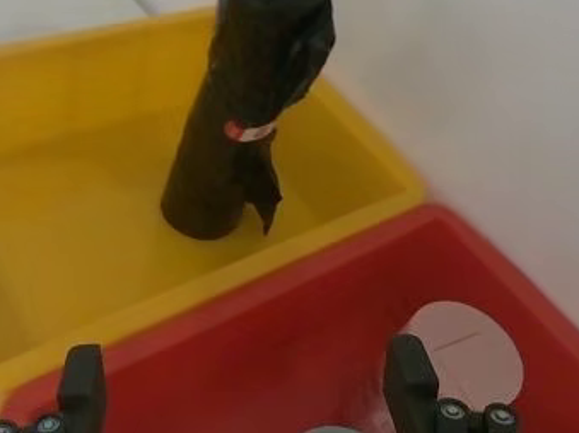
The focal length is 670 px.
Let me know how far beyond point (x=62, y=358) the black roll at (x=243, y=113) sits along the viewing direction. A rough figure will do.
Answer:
3 inches.
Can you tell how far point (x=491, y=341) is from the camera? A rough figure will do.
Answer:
Depth: 11 inches.
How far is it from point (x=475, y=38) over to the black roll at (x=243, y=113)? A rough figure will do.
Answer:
Looks like 5 inches.
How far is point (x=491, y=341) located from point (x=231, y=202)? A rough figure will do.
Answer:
It's about 6 inches.
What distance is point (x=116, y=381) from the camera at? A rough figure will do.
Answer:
Estimated at 10 inches.
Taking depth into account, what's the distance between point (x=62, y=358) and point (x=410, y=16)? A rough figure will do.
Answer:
Estimated: 9 inches.
